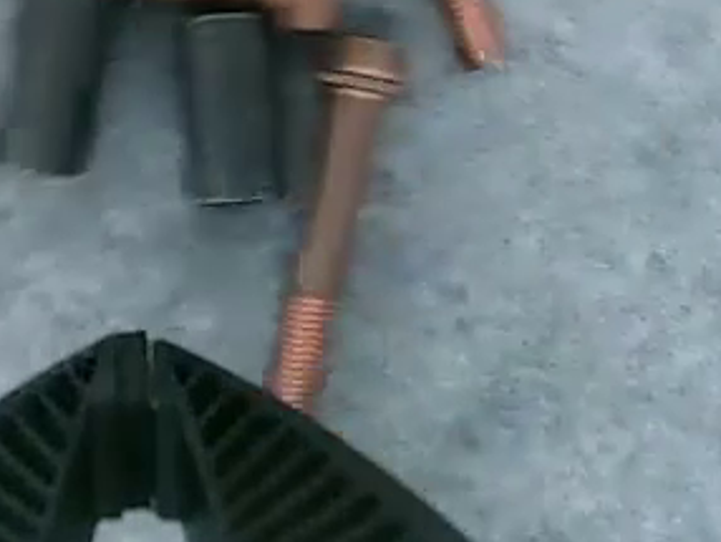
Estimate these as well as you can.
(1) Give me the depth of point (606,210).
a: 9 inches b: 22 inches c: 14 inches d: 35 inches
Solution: a
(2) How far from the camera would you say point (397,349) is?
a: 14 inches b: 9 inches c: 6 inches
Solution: b
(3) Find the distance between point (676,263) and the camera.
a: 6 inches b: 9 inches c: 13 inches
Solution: b
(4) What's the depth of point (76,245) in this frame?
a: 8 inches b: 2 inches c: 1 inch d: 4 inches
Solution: a
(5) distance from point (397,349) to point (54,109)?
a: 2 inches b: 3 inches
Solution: b
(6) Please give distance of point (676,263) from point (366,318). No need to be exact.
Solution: 2 inches
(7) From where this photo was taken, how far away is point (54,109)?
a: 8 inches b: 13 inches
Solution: a
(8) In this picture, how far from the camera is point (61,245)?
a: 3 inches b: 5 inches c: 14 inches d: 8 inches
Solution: d
